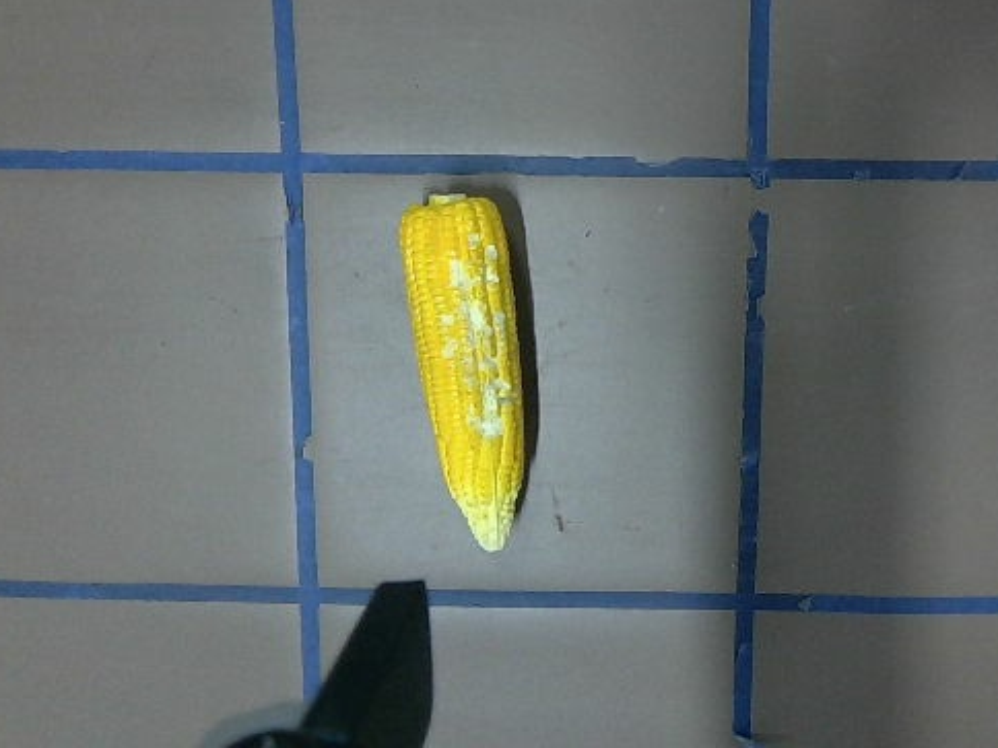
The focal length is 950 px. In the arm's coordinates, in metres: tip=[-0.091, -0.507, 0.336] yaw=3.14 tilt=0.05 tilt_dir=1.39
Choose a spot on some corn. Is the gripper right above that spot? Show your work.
Corn: at (464, 369)
Going straight down, the gripper lands at: (668, 268)
Error right in the image ≈ -0.102 m
Error up in the image ≈ -0.044 m
Image right, in the arm's axes = (cos(yaw), sin(yaw)) = (cos(3.14), sin(3.14)) = (-1.000, 0.002)
Image up, in the arm's axes = (-sin(yaw), cos(yaw)) = (-0.002, -1.000)
Move = error right × image right + error up × image up = -0.102 × (-1.000, 0.002) + (-0.044) × (-0.002, -1.000) = (0.102, 0.044) m
New position = tip + move = (-0.091, -0.507) + (0.102, 0.044) = (0.011, -0.463) m
Distance to move = √(0.102² + 0.044²) = 0.111 m
Lined up (within 0.02 m)? 0.111 ≥ 0.02, so no
